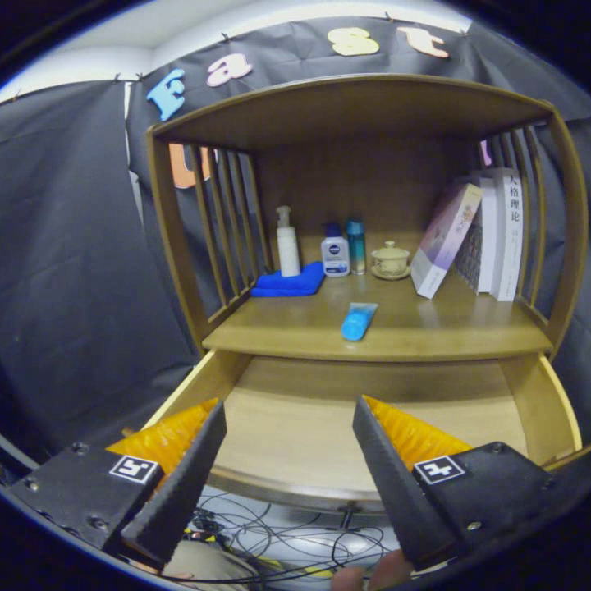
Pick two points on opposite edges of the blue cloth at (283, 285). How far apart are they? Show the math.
Real span: about 16.4 cm
Edge pixels: (251, 294), (323, 275)
Span in pixels = sqrt((323 - 251)^2 + (294 - 275)^2) = 74 px
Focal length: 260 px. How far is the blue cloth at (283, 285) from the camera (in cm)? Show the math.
Distance from the camera = focal length * real span / span in pixels = 260 * 16.4 / 74 = 57.6 cm
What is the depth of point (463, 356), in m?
0.269
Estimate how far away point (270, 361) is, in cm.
50.5
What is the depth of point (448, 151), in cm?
42.0
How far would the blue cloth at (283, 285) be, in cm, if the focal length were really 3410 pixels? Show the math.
Distance from the camera = focal length * real span / span in pixels = 3410 * 16.4 / 74 = 755.7 cm
